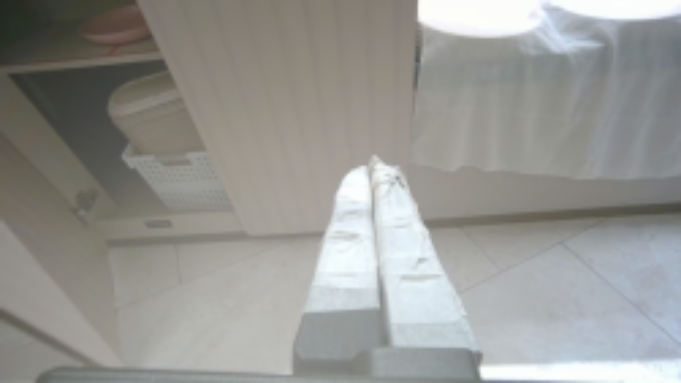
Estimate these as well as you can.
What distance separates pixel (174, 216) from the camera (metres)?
~0.874 m
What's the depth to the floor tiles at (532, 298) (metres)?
~0.738 m
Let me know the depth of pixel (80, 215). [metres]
~0.829 m
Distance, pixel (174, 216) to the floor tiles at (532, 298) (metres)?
~0.870 m
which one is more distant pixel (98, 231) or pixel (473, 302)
pixel (98, 231)
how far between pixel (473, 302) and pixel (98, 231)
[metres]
~0.950 m
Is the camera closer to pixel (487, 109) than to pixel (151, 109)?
yes
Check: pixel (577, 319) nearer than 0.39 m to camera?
no
